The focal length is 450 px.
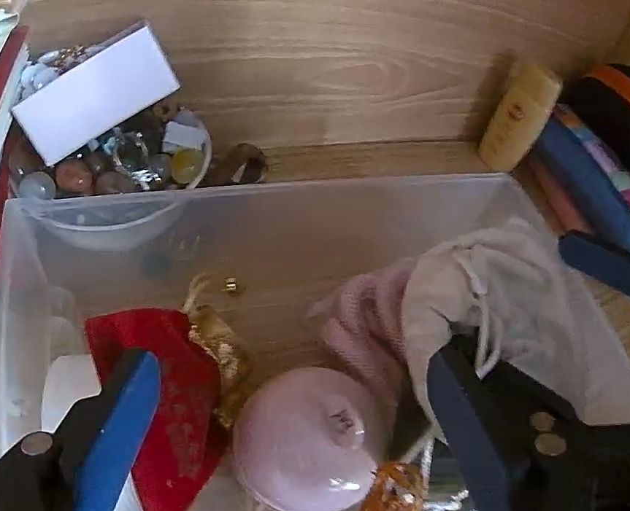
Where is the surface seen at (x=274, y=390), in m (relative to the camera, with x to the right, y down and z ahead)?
(-0.015, 0.051, 0.163)

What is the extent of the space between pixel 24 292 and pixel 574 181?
0.38 metres

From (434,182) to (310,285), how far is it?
0.288ft

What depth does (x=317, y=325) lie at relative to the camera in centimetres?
23.7

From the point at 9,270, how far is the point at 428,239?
21.5 cm

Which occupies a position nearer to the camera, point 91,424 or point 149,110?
point 91,424

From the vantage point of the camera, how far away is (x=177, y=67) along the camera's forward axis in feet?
0.80

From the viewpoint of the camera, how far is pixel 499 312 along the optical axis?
14.9 cm

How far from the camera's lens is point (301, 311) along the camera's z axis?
9.42 inches

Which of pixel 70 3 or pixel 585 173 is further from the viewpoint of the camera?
pixel 585 173

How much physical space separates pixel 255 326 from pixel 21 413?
0.431 feet

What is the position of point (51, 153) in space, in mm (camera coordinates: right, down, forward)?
(-118, -45, 173)

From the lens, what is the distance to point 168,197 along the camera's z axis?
0.18 metres

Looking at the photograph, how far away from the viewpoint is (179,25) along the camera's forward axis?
22.4 cm

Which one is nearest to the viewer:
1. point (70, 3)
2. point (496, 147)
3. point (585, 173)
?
point (70, 3)

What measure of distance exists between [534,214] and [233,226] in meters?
0.16

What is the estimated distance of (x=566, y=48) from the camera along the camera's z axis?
0.34 metres

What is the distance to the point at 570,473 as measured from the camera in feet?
0.21

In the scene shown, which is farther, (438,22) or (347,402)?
(438,22)

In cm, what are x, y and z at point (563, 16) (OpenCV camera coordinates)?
(22.2, -20.7, 30.9)

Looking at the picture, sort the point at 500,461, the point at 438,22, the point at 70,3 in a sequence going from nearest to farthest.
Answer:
the point at 500,461 → the point at 70,3 → the point at 438,22

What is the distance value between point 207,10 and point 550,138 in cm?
28.8

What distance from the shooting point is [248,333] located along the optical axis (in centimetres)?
22.4
